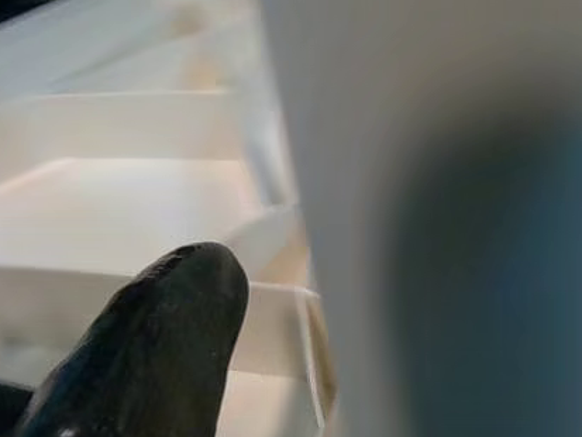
Q: Less than 10 centimetres between the lens and the spot at pixel [61, 377]?
A: Yes
Q: What distance separates the spot at pixel [97, 358] from the camera? Give it in cm. Reply in plain English.
A: The spot at pixel [97, 358] is at a depth of 6.7 centimetres.
Q: Where along the depth axis is the spot at pixel [168, 386], counting from the camera? Give it in cm. Reply in plain English.
A: The spot at pixel [168, 386] sits 7.3 centimetres from the camera.
Q: Camera distance of the spot at pixel [114, 415]? Give it in cm. Reply in plain English.
A: Along the camera's viewing axis, the spot at pixel [114, 415] is 6.4 centimetres out.
Q: Range to the spot at pixel [83, 385]? Give it in cm. Reply in plain English.
A: The distance from the camera to the spot at pixel [83, 385] is 6.5 centimetres.
